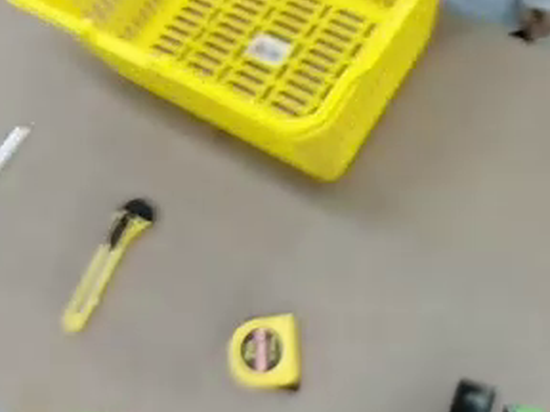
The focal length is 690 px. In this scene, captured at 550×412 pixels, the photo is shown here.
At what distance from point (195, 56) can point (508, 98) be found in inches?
12.74

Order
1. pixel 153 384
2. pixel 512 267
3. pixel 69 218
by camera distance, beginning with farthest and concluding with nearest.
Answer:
1. pixel 69 218
2. pixel 153 384
3. pixel 512 267

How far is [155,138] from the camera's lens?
70.3 cm

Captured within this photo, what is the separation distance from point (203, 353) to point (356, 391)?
0.465ft

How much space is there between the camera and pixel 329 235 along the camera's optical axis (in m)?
0.625

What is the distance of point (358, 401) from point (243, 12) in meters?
0.418

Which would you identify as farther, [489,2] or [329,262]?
[489,2]

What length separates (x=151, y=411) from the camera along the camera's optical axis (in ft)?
1.994

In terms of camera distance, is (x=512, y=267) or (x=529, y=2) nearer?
(x=512, y=267)

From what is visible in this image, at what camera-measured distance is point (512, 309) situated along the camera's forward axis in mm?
565

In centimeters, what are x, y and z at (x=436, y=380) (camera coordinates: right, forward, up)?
(13.4, 56.0, -14.7)

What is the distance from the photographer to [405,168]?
2.067 ft

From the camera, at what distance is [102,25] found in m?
0.682

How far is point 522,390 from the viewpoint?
540 mm

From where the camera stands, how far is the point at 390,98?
0.656 m

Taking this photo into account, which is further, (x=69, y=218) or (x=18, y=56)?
(x=18, y=56)

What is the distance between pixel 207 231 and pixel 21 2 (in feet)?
0.887

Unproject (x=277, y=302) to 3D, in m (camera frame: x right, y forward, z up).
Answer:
(0.002, 0.615, -0.086)

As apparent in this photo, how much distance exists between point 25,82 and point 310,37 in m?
0.338

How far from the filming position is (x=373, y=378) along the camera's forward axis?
57.3 cm

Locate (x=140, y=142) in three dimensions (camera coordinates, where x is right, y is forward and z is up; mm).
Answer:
(-139, 705, 65)

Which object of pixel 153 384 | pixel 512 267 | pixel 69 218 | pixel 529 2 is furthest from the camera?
pixel 529 2

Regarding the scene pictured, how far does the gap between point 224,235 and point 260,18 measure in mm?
239
